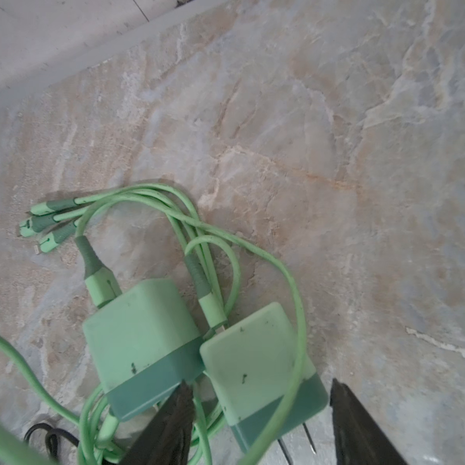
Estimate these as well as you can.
**Describe the move, relative to the hand, that would put the fingertips at the plug located at (249, 354).**
0.003m left, 0.002m up and 0.017m forward.

